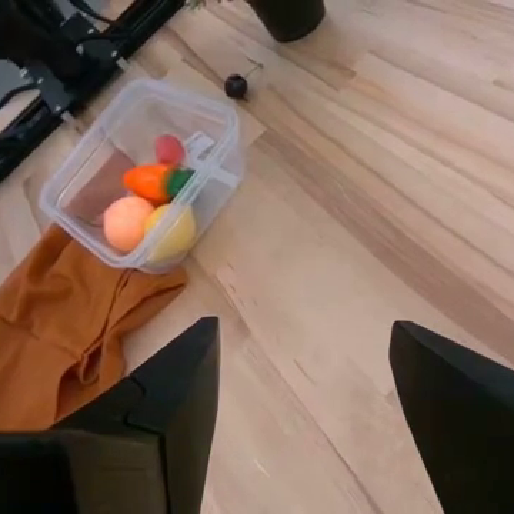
TCP lateral offset to the yellow lemon	left 0.078 m
end effector to the orange ball axial	0.320 m
forward reach from the jaw tips to the yellow lemon	0.292 m
the orange ball lateral displacement from the jaws	left 0.129 m
